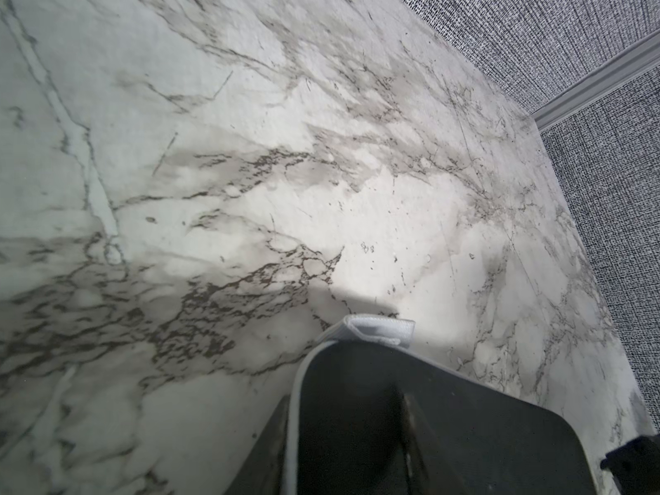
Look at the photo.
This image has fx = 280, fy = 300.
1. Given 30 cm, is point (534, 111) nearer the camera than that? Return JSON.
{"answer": false}
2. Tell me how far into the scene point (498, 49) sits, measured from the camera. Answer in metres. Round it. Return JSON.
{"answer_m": 0.44}
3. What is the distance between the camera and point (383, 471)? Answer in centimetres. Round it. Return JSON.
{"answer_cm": 8}
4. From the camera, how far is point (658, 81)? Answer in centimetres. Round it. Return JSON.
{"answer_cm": 50}
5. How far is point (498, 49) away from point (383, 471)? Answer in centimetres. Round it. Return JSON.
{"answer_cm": 57}
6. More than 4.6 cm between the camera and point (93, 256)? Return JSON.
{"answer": true}
